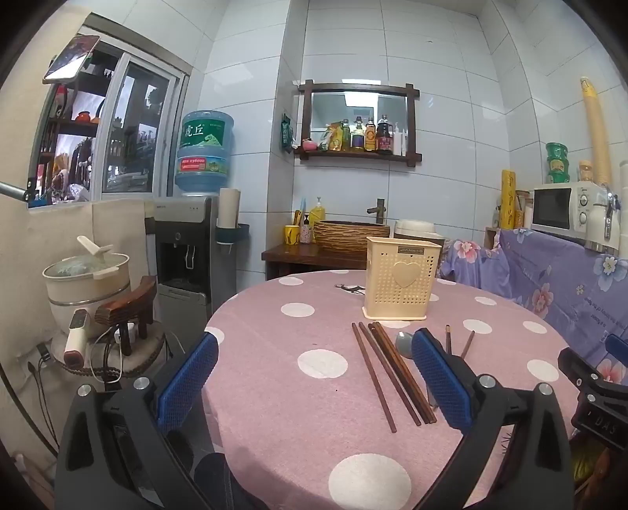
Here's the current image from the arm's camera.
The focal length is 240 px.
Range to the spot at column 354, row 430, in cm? Roughly 19.4 centimeters from the viewpoint.
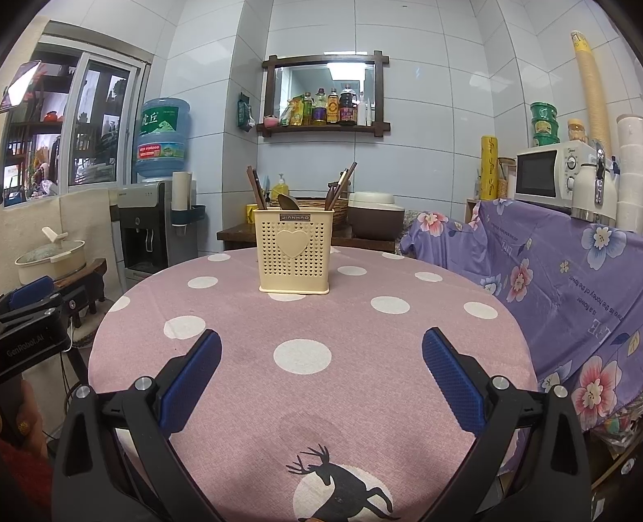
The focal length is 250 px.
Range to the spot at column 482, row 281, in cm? Roughly 90.7 centimeters from the viewpoint.
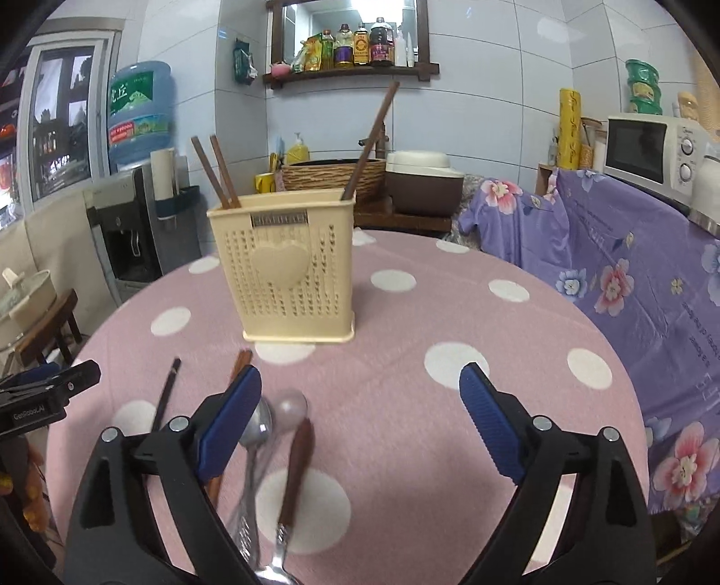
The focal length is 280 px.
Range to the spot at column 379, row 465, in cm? Roughly 17.9 centimeters from the viewpoint.
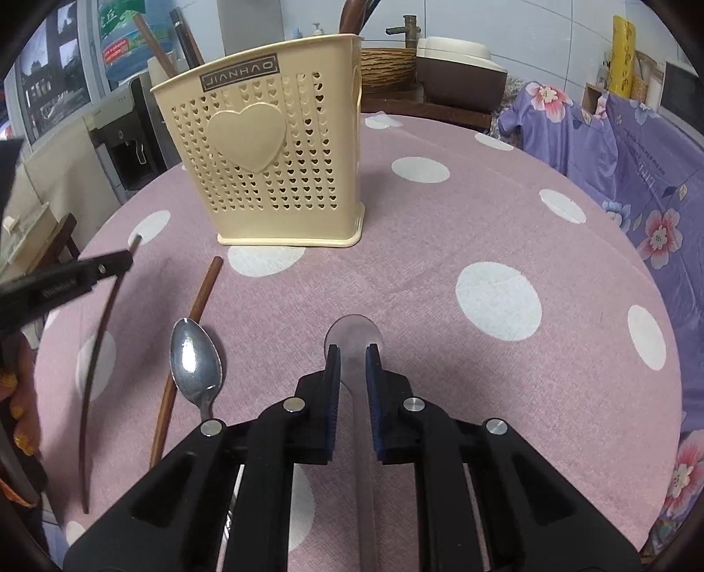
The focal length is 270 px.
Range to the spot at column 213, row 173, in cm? Roughly 16.9 centimeters from the viewpoint.
